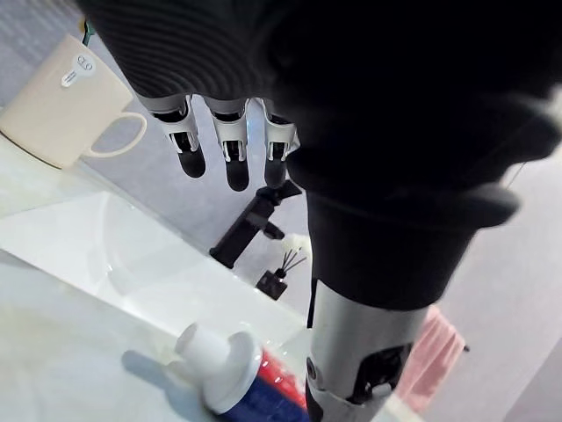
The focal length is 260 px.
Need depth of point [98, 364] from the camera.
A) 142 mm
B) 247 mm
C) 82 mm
C) 82 mm
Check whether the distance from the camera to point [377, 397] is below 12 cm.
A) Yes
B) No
A) Yes
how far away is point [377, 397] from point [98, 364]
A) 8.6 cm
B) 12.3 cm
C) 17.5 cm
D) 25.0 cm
A) 8.6 cm
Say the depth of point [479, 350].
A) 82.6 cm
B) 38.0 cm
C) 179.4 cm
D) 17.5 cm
A) 82.6 cm
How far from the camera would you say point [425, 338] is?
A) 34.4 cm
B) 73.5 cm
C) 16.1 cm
B) 73.5 cm
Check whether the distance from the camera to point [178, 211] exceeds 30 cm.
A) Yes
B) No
A) Yes
